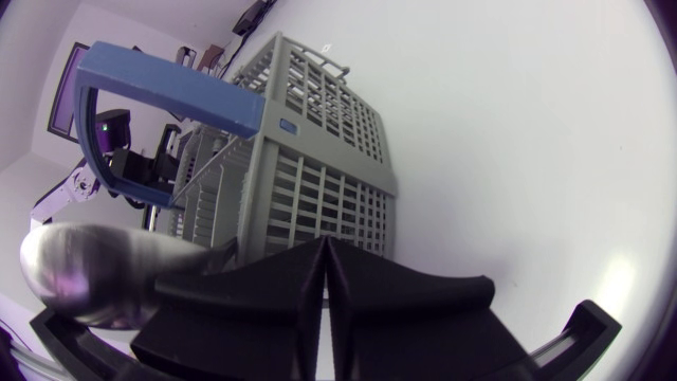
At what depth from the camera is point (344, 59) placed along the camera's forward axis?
0.914ft

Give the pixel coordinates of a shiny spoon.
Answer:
(80, 269)

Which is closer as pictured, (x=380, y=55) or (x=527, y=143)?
(x=527, y=143)

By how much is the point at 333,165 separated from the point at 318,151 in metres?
0.011

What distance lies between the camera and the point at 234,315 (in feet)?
0.126

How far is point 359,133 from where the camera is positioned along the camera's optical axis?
161 millimetres

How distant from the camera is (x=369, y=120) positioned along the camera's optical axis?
0.186 meters

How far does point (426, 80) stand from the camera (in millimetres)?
183

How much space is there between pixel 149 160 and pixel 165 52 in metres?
2.418

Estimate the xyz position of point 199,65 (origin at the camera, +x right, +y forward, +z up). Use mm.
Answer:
(-1178, 1788, 1033)

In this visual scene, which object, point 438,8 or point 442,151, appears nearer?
point 442,151

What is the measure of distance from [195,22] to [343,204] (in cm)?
192.9

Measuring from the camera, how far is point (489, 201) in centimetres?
12.5

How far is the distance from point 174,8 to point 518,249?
1963mm

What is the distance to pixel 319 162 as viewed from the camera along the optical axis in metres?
0.118

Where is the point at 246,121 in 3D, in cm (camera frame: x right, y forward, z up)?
(-3.8, 10.5, 2.7)

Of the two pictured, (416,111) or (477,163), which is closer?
(477,163)

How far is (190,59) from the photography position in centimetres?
113.5
